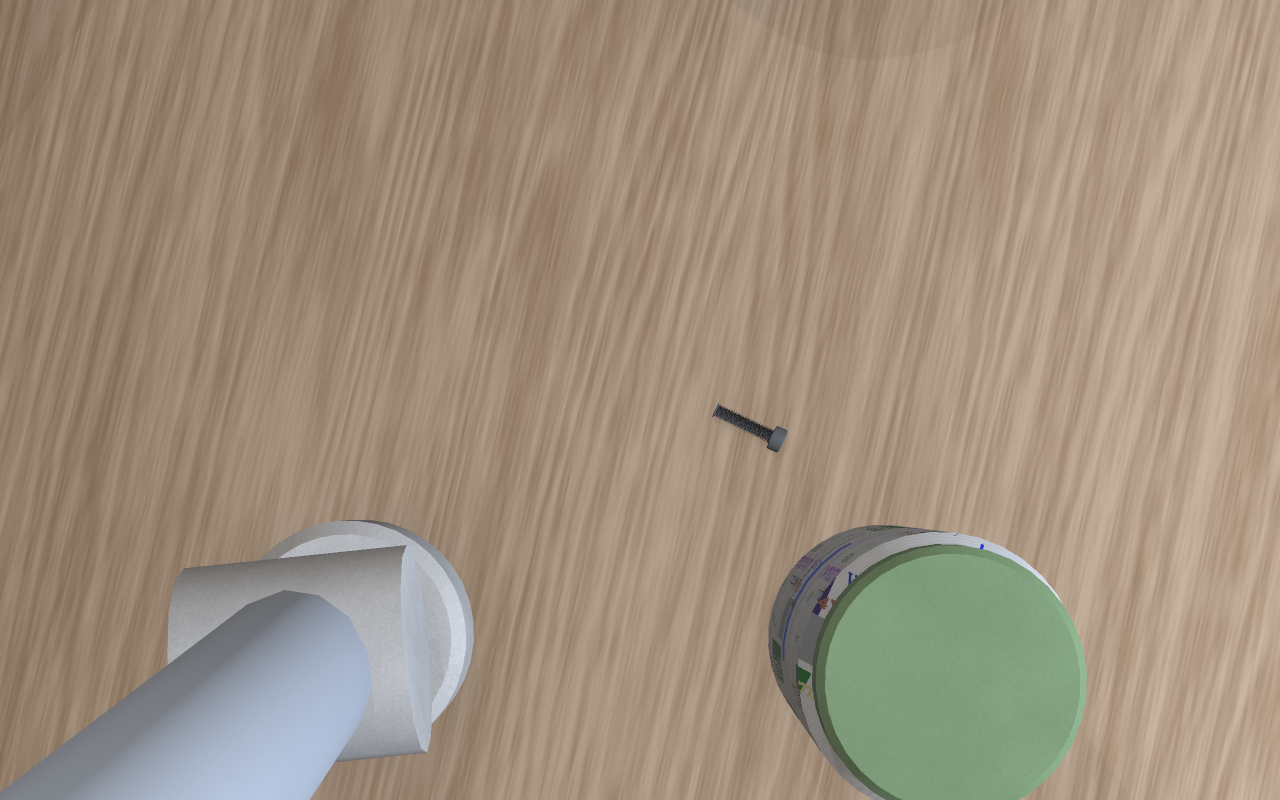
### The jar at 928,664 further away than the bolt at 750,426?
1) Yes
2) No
2

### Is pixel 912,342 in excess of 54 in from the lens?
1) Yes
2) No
2

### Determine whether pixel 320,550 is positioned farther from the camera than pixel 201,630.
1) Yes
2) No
1

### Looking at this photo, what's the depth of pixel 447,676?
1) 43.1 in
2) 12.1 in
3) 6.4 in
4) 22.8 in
4

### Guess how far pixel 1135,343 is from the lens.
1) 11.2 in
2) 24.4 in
2

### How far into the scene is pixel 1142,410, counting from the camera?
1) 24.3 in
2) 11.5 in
1

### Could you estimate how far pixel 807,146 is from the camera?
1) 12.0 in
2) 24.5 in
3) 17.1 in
2

